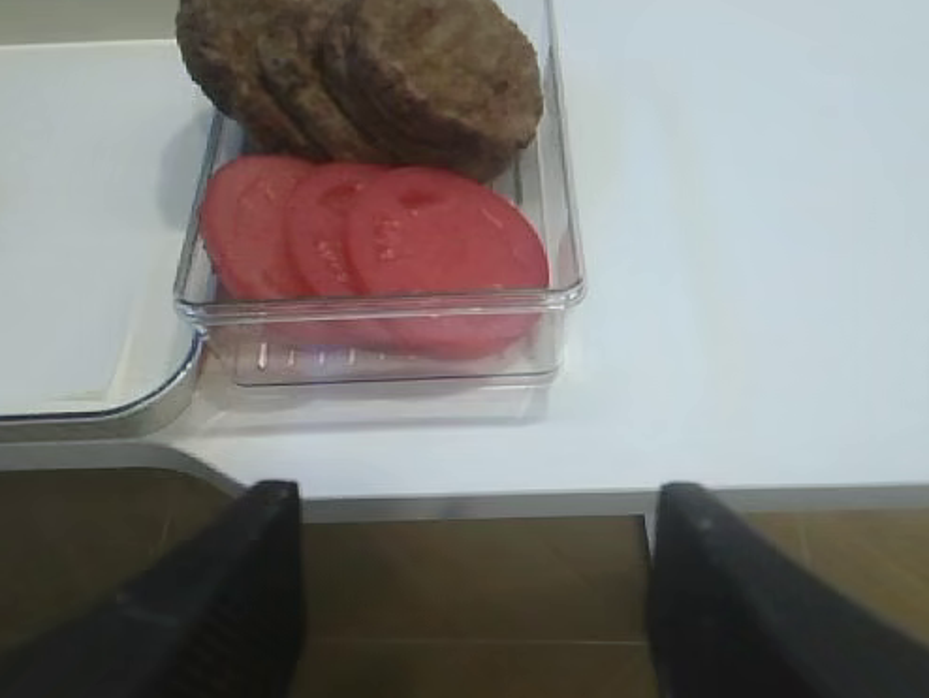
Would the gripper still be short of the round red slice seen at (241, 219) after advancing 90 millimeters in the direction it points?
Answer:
yep
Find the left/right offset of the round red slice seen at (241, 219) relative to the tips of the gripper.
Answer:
left: 82 millimeters
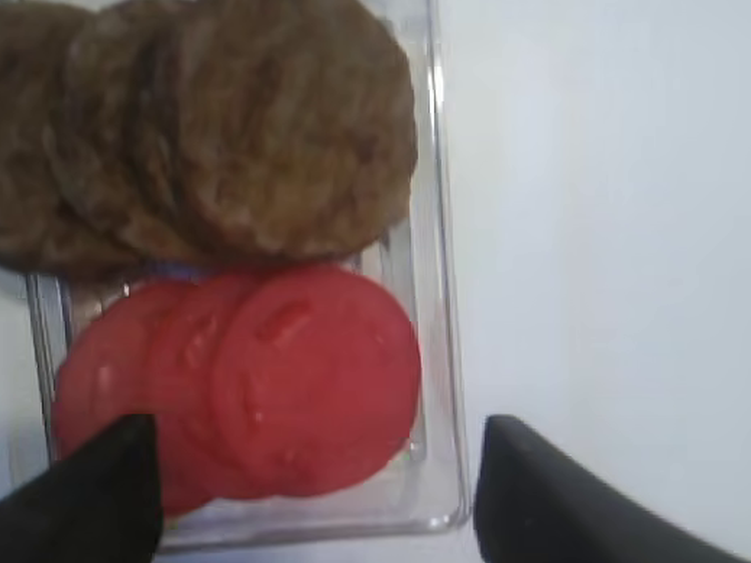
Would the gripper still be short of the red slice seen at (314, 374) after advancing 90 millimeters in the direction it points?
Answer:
yep
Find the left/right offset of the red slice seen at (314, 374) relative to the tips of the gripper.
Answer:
left: 1 millimeter
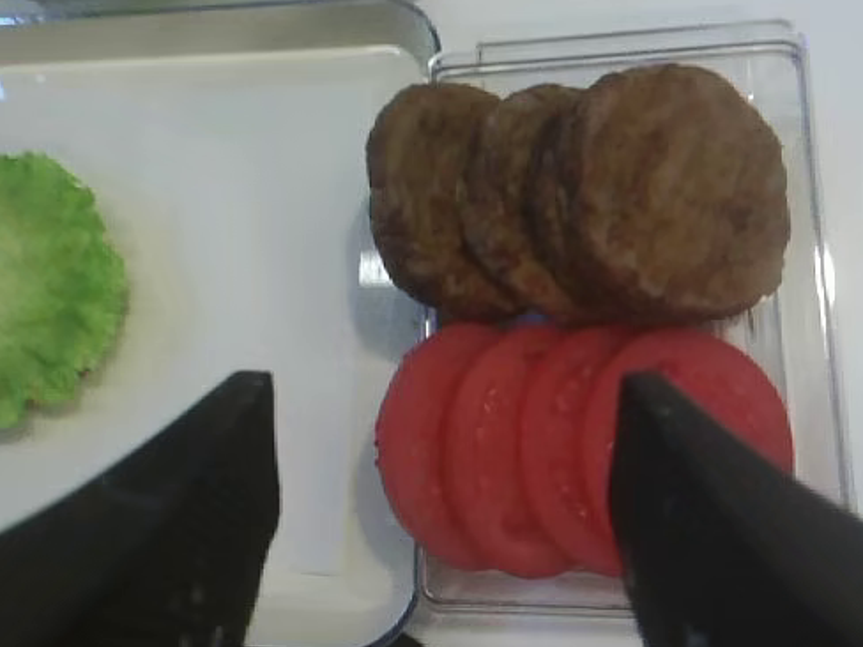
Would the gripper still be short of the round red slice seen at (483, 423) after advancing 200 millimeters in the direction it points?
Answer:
nope
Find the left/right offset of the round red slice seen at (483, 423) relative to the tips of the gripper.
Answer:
right: 13 millimeters
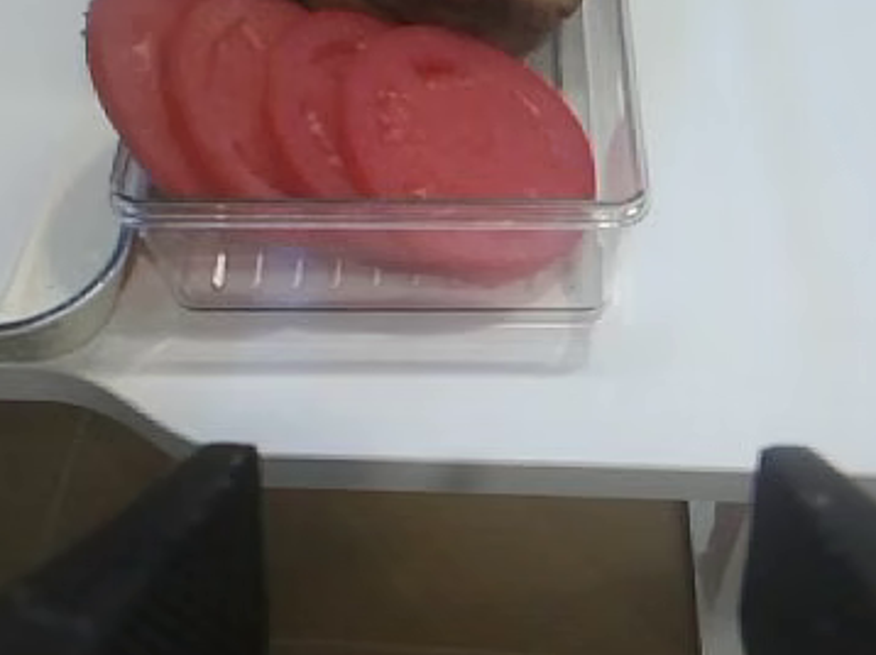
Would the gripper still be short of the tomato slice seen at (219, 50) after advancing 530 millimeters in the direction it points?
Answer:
nope
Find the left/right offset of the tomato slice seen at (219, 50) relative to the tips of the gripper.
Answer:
left: 78 millimeters
